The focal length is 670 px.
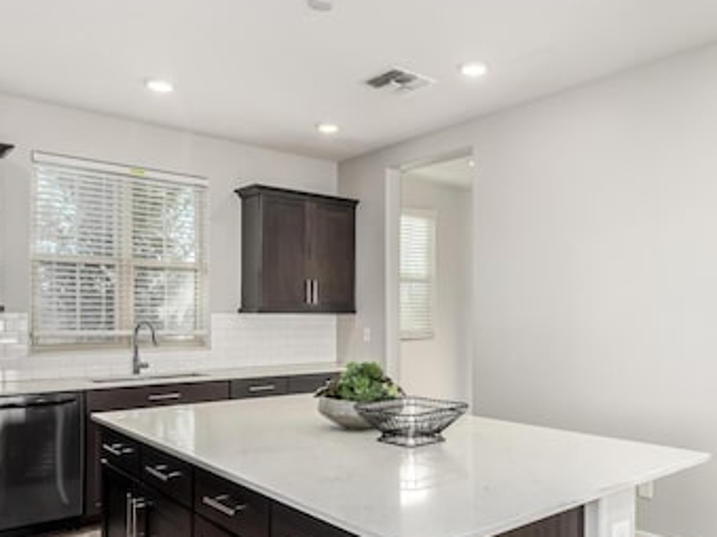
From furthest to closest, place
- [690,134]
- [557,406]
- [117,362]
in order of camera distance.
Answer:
[117,362]
[557,406]
[690,134]

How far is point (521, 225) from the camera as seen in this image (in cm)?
434

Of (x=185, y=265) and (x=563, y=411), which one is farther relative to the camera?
(x=185, y=265)

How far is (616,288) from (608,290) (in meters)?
0.06

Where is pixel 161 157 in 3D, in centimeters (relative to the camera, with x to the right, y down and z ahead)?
(-144, -82, 528)

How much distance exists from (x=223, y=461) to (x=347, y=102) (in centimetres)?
309

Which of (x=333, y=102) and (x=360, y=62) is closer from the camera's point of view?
(x=360, y=62)

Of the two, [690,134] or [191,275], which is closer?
[690,134]

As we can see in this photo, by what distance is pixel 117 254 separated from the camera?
199 inches

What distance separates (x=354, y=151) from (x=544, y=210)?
2197mm

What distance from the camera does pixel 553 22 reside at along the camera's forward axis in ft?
10.5

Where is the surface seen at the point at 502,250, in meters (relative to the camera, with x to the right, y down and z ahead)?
(0.98, -0.12, 4.47)

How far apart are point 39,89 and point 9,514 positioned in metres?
2.55

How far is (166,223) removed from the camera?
5301 millimetres

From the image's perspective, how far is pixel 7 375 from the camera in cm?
452

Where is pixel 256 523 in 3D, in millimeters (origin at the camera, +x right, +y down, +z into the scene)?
(-258, 667, 1760)

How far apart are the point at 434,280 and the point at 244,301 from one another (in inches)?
93.5

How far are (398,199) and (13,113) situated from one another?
9.22 ft

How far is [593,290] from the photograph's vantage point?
384 cm

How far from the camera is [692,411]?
3.30m

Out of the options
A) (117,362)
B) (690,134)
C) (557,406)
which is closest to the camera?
(690,134)

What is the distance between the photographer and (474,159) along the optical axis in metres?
4.77

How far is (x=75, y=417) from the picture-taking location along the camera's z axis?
13.7ft
